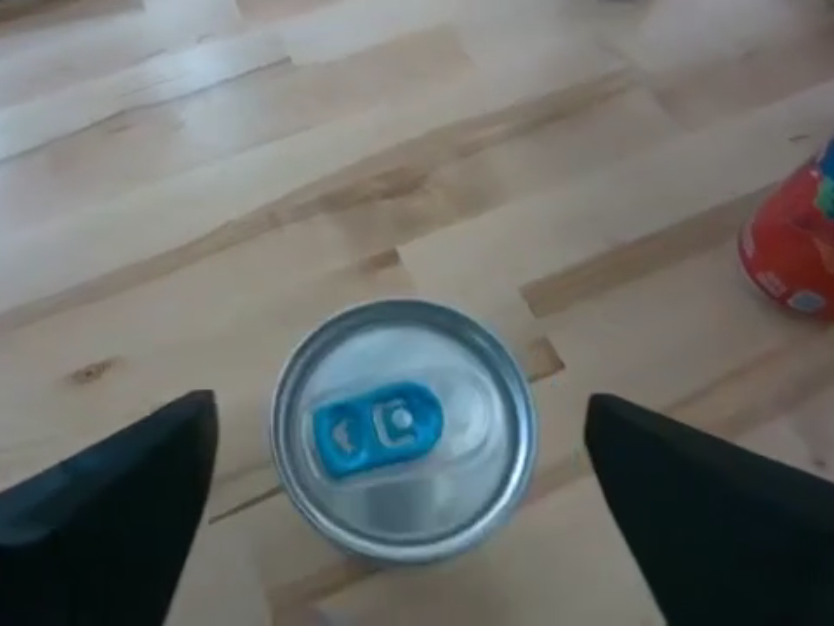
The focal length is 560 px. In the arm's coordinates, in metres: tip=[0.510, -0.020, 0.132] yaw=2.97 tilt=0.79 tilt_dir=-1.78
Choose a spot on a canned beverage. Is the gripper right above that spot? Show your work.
Canned beverage: at (414, 498)
Going straight down, the gripper lands at: (382, 469)
Gap right in the picture ≈ 0.010 m
Gap up in the picture ≈ -0.008 m
Picture right, in the arm's axes = (cos(yaw), sin(yaw)) = (cos(2.97), sin(2.97)) = (-0.985, 0.171)
Picture up, in the arm's axes = (-sin(yaw), cos(yaw)) = (-0.171, -0.985)
Move = gap right × picture right + gap up × picture up = 0.010 × (-0.985, 0.171) + (-0.008) × (-0.171, -0.985) = (-0.008, 0.010) m
New position = tip + move = (0.510, -0.020) + (-0.008, 0.010) = (0.502, -0.010) m
Distance to move = √((-0.008)² + 0.010²) = 0.013 m
Lined up (within 0.02 m)? 0.013 < 0.02, so yes
